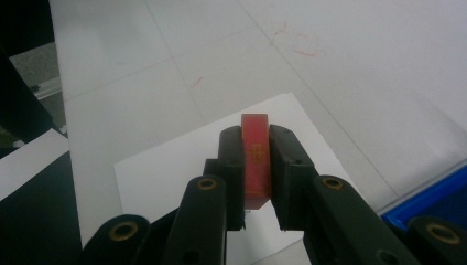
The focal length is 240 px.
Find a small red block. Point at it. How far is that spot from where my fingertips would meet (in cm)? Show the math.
Where the fingertips would meet: at (252, 146), depth ≈ 11.2 cm
Small red block: at (256, 158), depth ≈ 9.3 cm
Forward = object depth - fingertip depth = 9.3 - 11.2 = -1.9 cm
Right of the fingertips ≈ 0.0 cm
Down from the fingertips ≈ 0.4 cm
Straight-line distance = √(forward² + right² + down²) = √((-1.9)² + 0.0² + 0.4²) = 1.9 cm
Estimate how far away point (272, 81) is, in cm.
20.8
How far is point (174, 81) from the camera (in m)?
0.217
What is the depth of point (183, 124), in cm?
19.5
